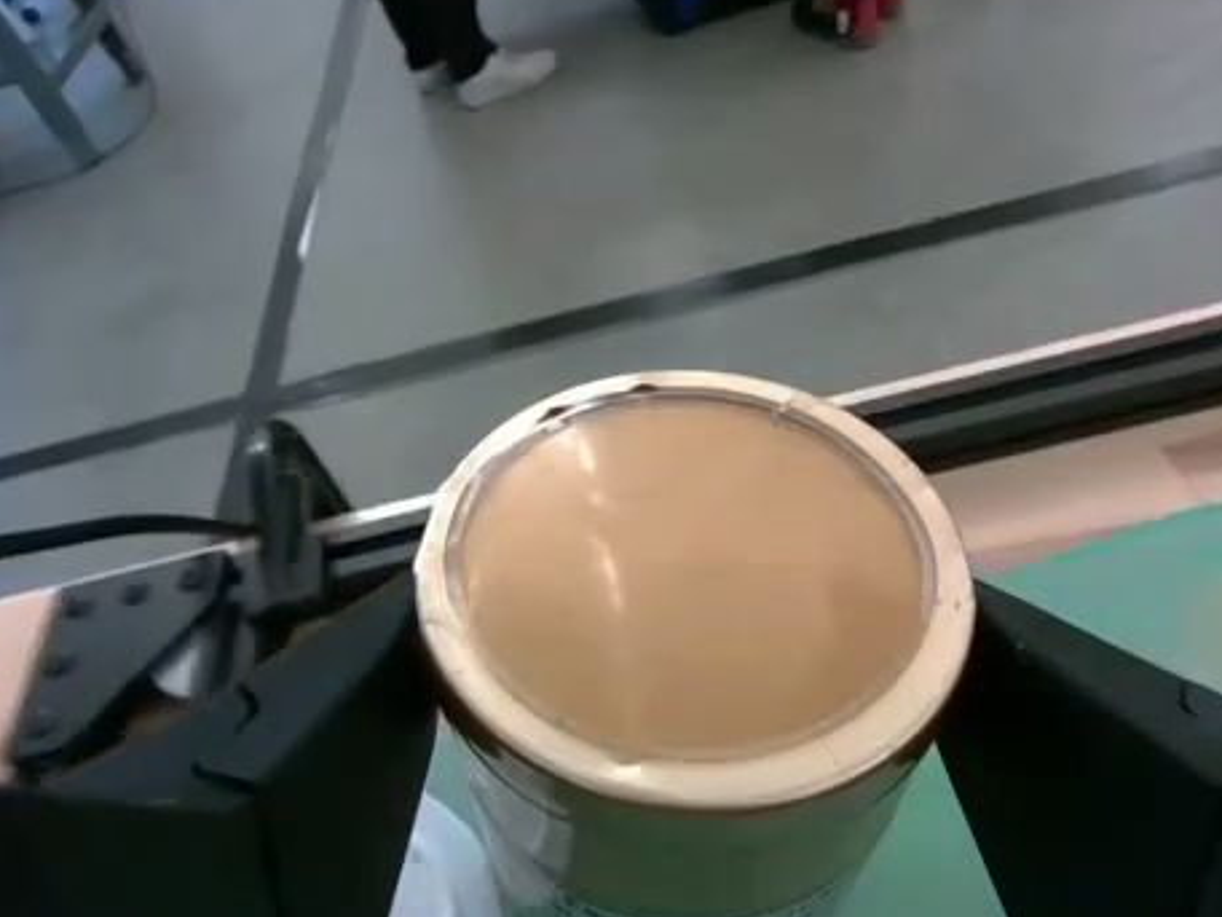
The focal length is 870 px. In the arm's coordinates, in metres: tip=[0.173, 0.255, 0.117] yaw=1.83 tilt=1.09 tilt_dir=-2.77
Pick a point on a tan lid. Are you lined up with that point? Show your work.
Tan lid: pixel (673, 585)
Where the gripper would land if lowered straight down: (685, 604)
Gap right in the picture ≈ 0.001 m
Gap up in the picture ≈ -0.009 m (measured in the arm's xy plane; from this camera angle, the point appears above the landing spot)
Picture right, in the arm's axes = (cos(yaw), sin(yaw)) = (cos(1.83), sin(1.83)) = (-0.256, 0.967)
Picture up, in the arm's axes = (-sin(yaw), cos(yaw)) = (-0.967, -0.256)
Move = gap right · picture right + gap up · picture up = 0.001 · (-0.256, 0.967) + (-0.009) · (-0.967, -0.256) = (0.008, 0.003) m
Goal = tip + move = (0.173, 0.255) + (0.008, 0.003) = (0.181, 0.258) m
Distance to move = √(0.008² + 0.003²) = 0.009 m
Lined up (within 0.02 m)? 0.009 < 0.02, so yes
